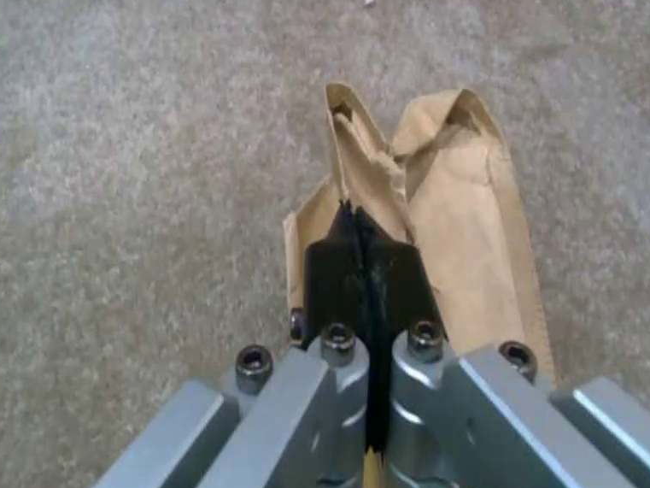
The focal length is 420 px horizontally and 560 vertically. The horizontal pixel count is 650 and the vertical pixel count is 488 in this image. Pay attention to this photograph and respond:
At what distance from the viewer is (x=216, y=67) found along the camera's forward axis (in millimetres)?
253

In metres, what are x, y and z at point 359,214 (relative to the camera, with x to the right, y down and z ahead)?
(0.011, -0.007, 0.139)

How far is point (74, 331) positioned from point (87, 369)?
16 millimetres

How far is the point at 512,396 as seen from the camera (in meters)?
0.074

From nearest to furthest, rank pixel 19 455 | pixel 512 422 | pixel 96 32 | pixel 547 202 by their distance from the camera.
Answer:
1. pixel 512 422
2. pixel 19 455
3. pixel 547 202
4. pixel 96 32

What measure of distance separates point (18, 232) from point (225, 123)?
0.111 meters

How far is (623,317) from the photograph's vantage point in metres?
0.193

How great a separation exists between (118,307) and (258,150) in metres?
0.092

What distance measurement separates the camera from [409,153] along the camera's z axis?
6.87 inches

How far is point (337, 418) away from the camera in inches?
3.41

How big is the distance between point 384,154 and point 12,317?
17.3 centimetres

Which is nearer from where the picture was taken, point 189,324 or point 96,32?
point 189,324

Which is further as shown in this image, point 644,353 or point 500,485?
point 644,353

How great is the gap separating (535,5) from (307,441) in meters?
0.301

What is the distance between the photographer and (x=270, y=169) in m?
0.221

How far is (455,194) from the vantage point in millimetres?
175

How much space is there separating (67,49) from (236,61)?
10.8 centimetres

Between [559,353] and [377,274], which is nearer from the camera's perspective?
[377,274]

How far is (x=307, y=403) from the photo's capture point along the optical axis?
0.246 ft

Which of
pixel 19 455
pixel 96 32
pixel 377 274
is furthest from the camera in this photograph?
pixel 96 32

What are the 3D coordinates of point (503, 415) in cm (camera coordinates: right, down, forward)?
(3.0, 2.2, 7.2)

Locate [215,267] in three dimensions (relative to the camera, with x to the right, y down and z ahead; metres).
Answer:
(-0.052, 0.008, 0.197)

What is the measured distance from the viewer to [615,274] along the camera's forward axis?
20.3cm
